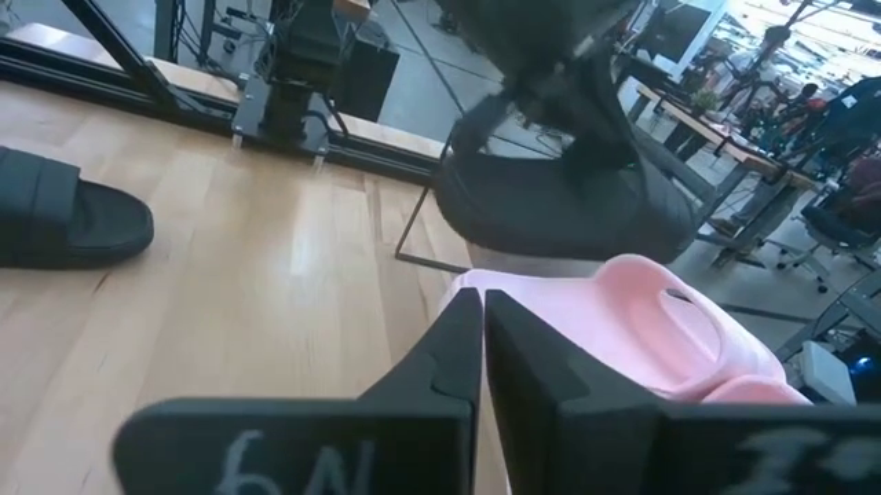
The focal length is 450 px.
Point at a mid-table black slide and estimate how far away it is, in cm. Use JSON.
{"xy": [75, 224], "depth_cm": 34.6}
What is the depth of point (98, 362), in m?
0.304
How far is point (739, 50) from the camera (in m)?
3.441
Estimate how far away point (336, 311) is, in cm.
42.8
